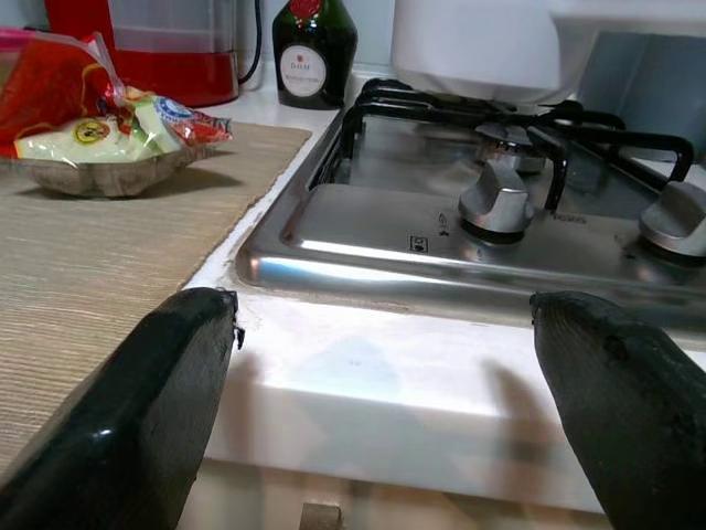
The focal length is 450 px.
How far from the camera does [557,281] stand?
162 mm

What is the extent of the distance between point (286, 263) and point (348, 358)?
0.157ft

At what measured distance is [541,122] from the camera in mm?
380

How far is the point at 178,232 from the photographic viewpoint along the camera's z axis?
0.624 ft

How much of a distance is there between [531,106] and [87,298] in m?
0.380

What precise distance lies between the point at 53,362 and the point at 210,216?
103 millimetres

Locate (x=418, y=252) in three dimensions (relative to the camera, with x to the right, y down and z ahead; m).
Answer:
(0.025, -0.003, 0.169)

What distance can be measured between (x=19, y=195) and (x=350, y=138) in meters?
0.192

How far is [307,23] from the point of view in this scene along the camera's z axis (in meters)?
0.482

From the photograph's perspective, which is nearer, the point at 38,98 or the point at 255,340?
the point at 255,340

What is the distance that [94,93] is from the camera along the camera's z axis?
8.62 inches

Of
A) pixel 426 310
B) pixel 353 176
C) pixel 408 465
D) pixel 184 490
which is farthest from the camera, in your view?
pixel 353 176

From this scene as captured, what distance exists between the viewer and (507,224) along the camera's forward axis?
0.570 ft

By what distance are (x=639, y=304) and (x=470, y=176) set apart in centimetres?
15.3

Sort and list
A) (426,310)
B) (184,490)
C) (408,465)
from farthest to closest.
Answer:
(426,310), (408,465), (184,490)

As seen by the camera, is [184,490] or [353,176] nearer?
[184,490]

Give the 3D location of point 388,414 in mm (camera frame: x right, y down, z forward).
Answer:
(10, 41, 120)

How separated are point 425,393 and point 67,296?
11.5 cm

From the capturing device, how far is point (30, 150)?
0.656 ft

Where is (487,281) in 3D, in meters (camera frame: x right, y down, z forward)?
(0.049, 0.008, 0.160)

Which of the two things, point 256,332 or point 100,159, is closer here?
point 256,332

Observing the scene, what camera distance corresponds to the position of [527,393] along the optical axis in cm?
12.3

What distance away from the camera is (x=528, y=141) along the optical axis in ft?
0.943
